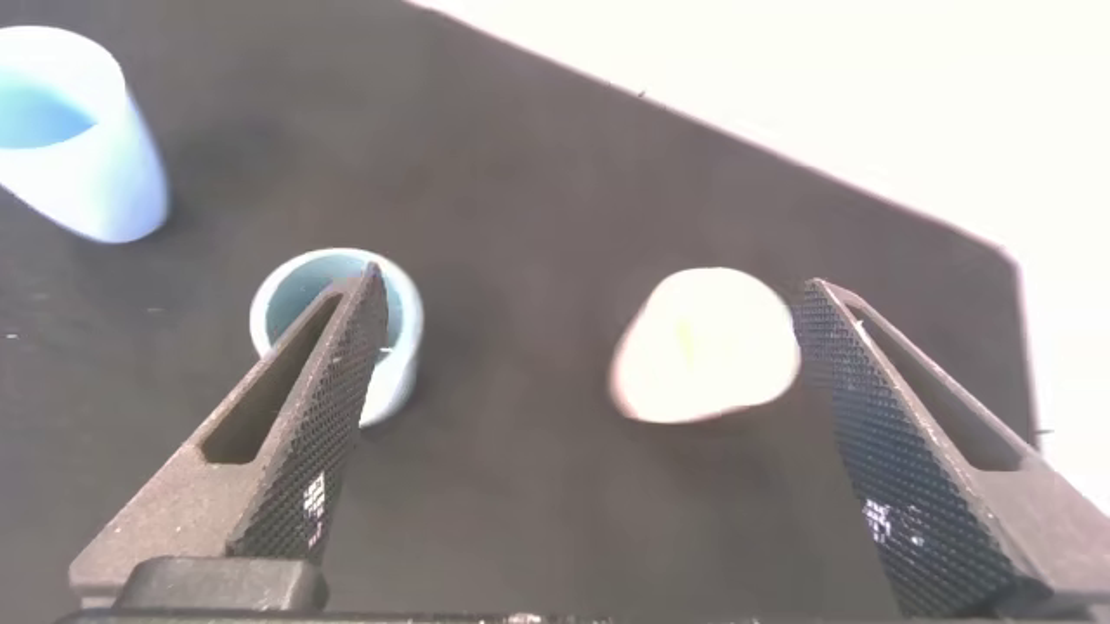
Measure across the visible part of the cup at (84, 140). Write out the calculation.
Real size ~ 10.8 cm
Endpoints: (84, 37), (84, 234)
Apparent size = 234 - 37 = 197 px
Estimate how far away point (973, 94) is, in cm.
46.2
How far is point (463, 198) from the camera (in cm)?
42.5
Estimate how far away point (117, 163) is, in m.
0.295
